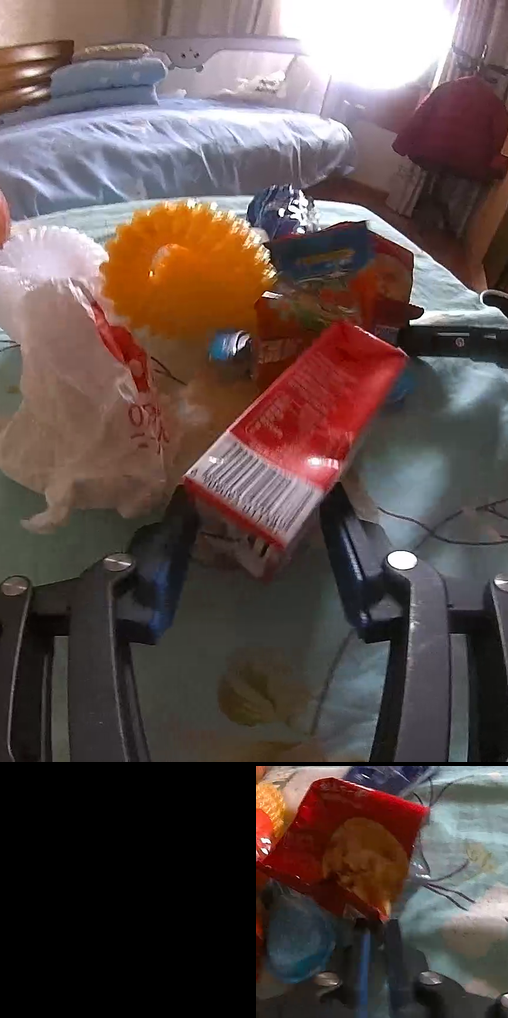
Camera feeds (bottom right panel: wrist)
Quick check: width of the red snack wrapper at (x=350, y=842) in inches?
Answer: 2
